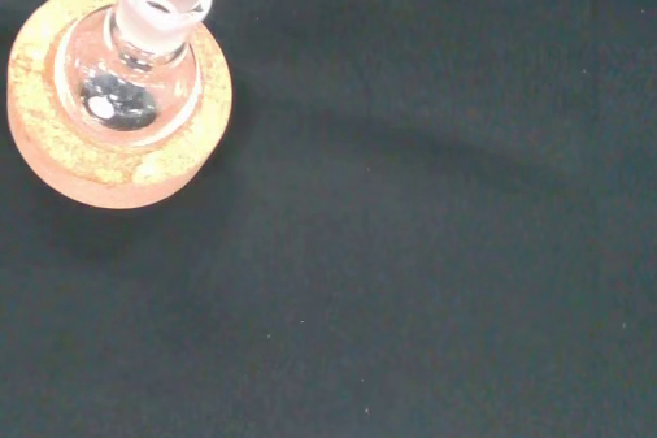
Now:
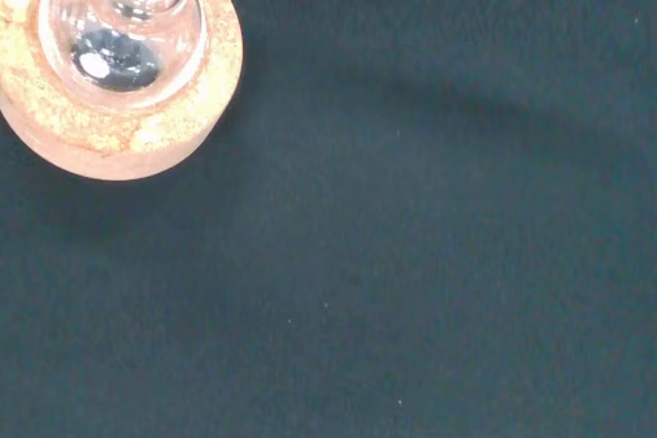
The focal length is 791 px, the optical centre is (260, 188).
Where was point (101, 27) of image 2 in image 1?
[110, 76]
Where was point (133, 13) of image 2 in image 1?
[137, 64]
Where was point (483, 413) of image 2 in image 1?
[441, 422]
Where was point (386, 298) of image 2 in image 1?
[355, 317]
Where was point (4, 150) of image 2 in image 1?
[18, 180]
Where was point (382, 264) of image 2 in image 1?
[352, 287]
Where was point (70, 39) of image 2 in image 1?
[81, 85]
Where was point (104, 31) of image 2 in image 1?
[112, 79]
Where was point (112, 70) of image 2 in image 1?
[117, 112]
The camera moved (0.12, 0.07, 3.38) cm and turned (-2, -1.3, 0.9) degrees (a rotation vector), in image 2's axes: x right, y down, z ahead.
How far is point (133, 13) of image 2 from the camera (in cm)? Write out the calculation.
Match in image 1: (137, 64)
Lens distortion: small
With the camera's turn undone = (137, 64) rotated by (2, 1.3, -0.9) degrees = (152, 38)
Disparity in y = 38 − 13 = 25 px
Pixels from centre = 38 − 188 = -150 px
Depth = (focal length × move down − pixels from centre × move ahead) / disparity = (791 × 0.07 − (-150) × 3.38) / 25 = (55.37 − (-507)) / 25 = 562.37 / 25 = 22.5 cm
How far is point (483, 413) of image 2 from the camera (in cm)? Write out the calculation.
Match in image 1: (441, 422)
Lens distortion: small
With the camera's turn undone = (441, 422) rotated by (2, 1.3, -0.9) degrees = (462, 390)
Disparity in y = 390 − 413 = -23 px
Pixels from centre = 390 − 188 = 202 px
Depth = (focal length × move down − pixels from centre × move ahead) / disparity = (791 × 0.07 − 202 × 3.38) / (-23) = (55.37 − 682.76) / (-23) = -627.39 / (-23) = 27.3 cm
